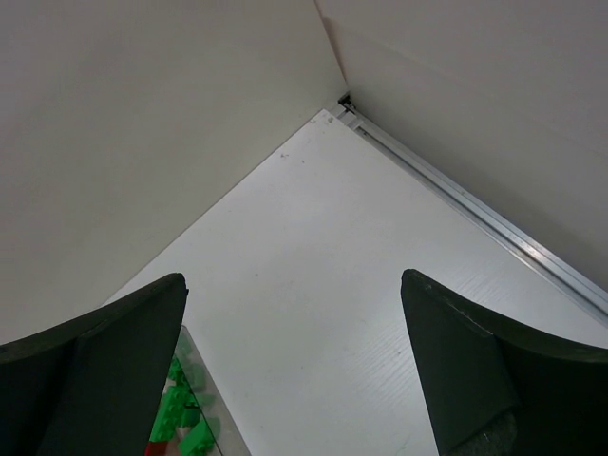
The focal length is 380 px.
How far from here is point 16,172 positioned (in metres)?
0.440

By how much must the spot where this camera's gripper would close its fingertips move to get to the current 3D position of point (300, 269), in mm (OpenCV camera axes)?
(-2, 36, 392)

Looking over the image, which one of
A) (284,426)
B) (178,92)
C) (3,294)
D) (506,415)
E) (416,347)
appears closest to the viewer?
(506,415)

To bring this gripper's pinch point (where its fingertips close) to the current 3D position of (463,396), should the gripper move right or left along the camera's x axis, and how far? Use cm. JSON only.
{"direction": "right", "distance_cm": 4.4}

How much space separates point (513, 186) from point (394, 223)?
151 millimetres

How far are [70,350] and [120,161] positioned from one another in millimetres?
490

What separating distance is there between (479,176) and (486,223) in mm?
65

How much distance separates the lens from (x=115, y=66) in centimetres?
42.7

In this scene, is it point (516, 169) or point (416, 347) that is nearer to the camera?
point (416, 347)

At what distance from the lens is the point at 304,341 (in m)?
0.492

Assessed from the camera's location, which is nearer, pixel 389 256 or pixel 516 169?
pixel 516 169

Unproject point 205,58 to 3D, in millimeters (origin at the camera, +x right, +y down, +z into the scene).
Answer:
(-130, -223, 482)

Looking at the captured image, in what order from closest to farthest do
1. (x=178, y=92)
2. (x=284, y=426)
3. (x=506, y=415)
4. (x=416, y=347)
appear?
(x=506, y=415), (x=416, y=347), (x=284, y=426), (x=178, y=92)

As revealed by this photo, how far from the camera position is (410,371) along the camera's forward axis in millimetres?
428

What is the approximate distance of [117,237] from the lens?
585mm

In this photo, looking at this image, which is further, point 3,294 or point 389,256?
point 3,294

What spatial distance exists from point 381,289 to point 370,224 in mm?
96

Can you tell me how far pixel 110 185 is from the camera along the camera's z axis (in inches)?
20.50

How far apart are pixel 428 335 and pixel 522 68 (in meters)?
0.282

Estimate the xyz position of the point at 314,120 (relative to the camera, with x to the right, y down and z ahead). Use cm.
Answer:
(1.6, -19.4, 65.8)

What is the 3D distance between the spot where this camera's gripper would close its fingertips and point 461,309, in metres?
0.068

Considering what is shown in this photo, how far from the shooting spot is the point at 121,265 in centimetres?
62.6

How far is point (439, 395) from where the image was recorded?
0.108 meters

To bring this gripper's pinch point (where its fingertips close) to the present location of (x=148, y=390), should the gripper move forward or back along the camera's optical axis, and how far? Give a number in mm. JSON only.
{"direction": "back", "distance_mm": 36}

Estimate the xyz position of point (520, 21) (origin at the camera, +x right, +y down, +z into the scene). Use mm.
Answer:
(156, -152, 270)

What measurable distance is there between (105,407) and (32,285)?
58.7 centimetres

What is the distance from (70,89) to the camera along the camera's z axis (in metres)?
0.417
